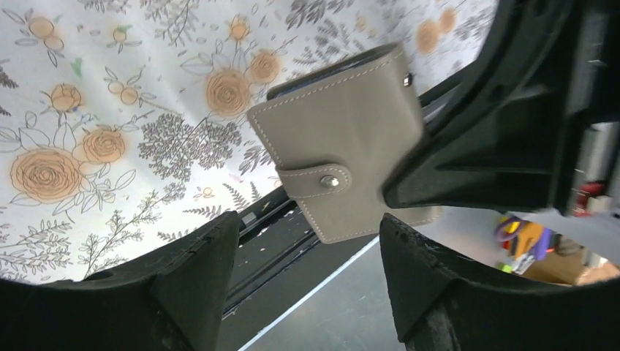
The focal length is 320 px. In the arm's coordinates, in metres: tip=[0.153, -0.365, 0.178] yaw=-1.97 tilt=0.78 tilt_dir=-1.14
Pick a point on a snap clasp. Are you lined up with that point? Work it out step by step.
Snap clasp: at (328, 180)
Spot straight below the gripper: (206, 149)
Offset right in the picture ≈ 0.024 m
Offset up in the picture ≈ 0.010 m, after correcting for the viewing angle (in raw pixels, the point is below the landing spot)
Picture right, in the arm's axes = (cos(yaw), sin(yaw)) = (cos(-1.97), sin(-1.97)) = (-0.389, -0.921)
Picture up, in the arm's axes = (-sin(yaw), cos(yaw)) = (0.921, -0.389)
Move = offset right * picture right + offset up * picture up = 0.024 * (-0.389, -0.921) + 0.010 * (0.921, -0.389) = (0.000, -0.026) m
Target = tip + move = (0.153, -0.365) + (0.000, -0.026) = (0.153, -0.391) m
Distance to move = sqrt(0.000^2 + (-0.026)^2) = 0.026 m
Lined up (within 0.02 m)? 0.026 >= 0.02, so no
